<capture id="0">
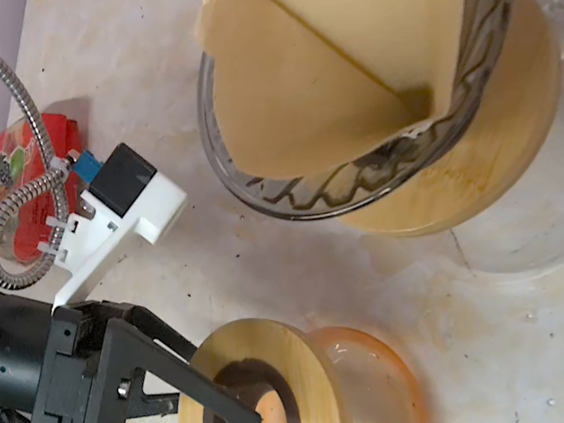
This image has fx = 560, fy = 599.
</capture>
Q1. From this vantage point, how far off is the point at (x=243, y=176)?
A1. 204 mm

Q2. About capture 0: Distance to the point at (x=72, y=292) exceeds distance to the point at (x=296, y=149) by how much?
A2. 57 mm

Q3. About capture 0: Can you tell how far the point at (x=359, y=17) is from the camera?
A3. 227 mm

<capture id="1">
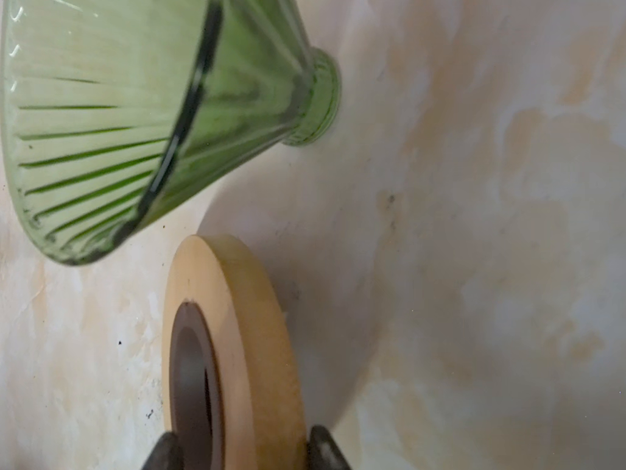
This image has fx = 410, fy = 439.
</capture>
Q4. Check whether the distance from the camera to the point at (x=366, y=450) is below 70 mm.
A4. no

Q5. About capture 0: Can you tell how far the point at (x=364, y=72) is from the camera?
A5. 243 mm

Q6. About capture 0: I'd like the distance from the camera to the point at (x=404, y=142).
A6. 177 mm

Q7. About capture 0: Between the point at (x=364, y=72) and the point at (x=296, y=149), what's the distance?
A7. 52 mm

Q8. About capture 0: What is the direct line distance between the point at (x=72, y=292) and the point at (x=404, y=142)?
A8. 175 mm

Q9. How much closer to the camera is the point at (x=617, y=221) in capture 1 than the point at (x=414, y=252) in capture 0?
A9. 260 mm

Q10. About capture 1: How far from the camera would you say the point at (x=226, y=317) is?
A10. 99 mm

